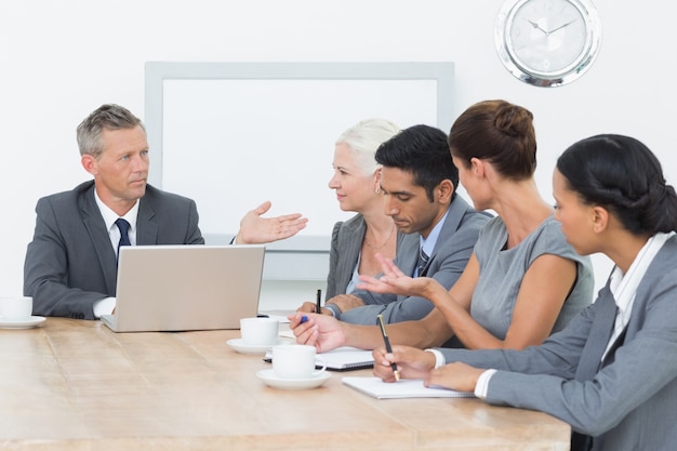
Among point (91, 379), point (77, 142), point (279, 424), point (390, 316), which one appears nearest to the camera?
point (279, 424)

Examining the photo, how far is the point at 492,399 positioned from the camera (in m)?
1.80

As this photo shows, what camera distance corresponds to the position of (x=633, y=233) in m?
1.94

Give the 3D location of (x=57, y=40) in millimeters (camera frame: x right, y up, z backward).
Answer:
(-1362, 897, -4711)

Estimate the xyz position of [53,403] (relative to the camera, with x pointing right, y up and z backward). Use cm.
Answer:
(-53, -33, -181)

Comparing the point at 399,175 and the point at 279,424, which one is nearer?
the point at 279,424

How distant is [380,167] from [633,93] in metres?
1.87

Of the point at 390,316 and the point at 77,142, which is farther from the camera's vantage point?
the point at 77,142

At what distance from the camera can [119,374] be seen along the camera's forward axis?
212 centimetres

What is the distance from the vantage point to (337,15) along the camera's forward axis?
4.77 m

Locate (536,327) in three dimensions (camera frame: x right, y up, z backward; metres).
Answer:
(0.47, -0.24, -2.31)

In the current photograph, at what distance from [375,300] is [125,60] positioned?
2.08 m

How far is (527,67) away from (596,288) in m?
1.21

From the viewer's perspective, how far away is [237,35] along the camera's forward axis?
474 centimetres

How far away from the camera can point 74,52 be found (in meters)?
4.72

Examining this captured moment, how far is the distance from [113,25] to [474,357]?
320cm

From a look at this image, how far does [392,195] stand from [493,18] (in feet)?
6.71

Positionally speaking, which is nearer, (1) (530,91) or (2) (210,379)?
(2) (210,379)

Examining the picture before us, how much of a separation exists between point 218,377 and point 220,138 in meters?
2.72

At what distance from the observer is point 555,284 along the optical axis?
2.32 m

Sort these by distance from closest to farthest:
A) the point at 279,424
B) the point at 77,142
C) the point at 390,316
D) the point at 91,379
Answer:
the point at 279,424, the point at 91,379, the point at 390,316, the point at 77,142

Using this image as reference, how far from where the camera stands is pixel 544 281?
2.32 metres

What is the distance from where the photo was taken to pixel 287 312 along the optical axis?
12.5 ft
